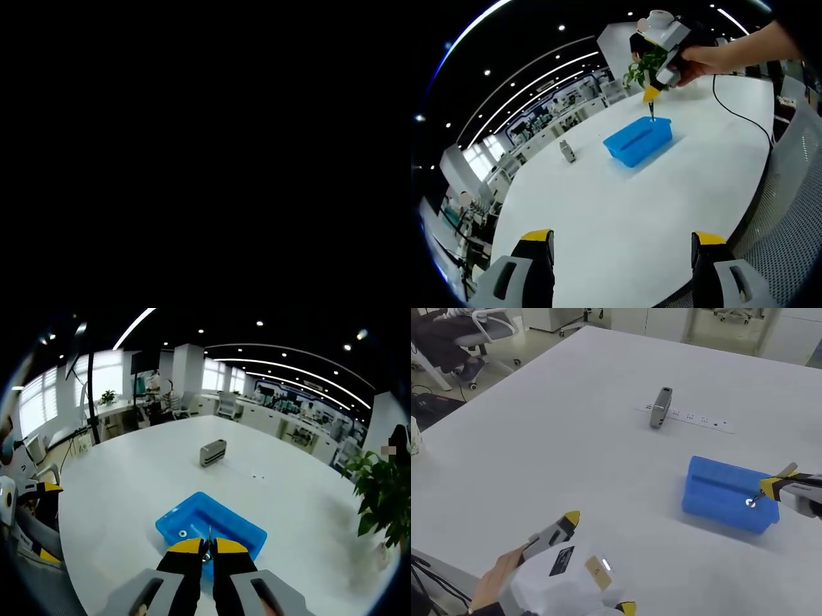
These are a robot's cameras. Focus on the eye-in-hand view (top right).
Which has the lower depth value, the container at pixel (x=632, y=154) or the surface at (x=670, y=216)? The surface at (x=670, y=216).
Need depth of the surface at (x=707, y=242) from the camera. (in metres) 0.074 m.
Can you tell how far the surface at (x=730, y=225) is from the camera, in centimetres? 13.6 cm.
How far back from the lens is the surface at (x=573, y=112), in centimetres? 257.8 cm.
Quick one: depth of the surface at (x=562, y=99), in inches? 172.2 in.
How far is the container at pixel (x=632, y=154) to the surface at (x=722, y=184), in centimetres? 20.0 cm.
